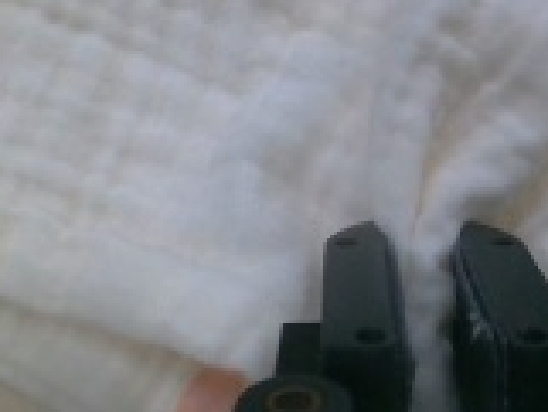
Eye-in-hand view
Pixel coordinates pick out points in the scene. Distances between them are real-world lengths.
From the point at x=389, y=345 to the point at x=83, y=359 it is 44 millimeters.
The point at x=389, y=345 sits 72 millimeters from the camera.
The camera is separated from the point at x=423, y=22 by 99 millimeters.
